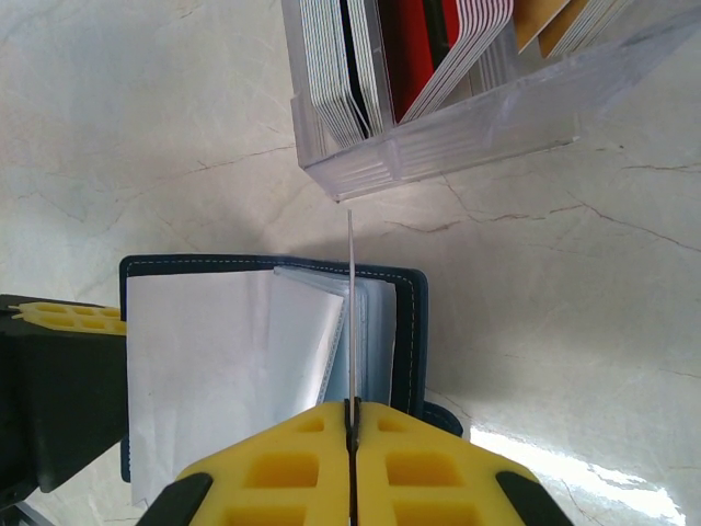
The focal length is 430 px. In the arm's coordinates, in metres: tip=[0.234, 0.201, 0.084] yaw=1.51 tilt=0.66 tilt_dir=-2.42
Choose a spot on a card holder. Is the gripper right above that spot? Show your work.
Card holder: at (410, 282)
Going straight down, the gripper lands at: (421, 377)
Offset right in the image ≈ -0.003 m
Offset up in the image ≈ 0.029 m
Image right, in the arm's axes = (cos(yaw), sin(yaw)) = (cos(1.51), sin(1.51)) = (0.061, 0.998)
Image up, in the arm's axes = (-sin(yaw), cos(yaw)) = (-0.998, 0.061)
Move = offset right × image right + offset up × image up = -0.003 × (0.061, 0.998) + 0.029 × (-0.998, 0.061) = (-0.029, -0.001) m
New position = tip + move = (0.234, 0.201) + (-0.029, -0.001) = (0.205, 0.200) m
Distance to move = √((-0.029)² + (-0.001)²) = 0.029 m
Lined up (within 0.02 m)? 0.029 ≥ 0.02, so no
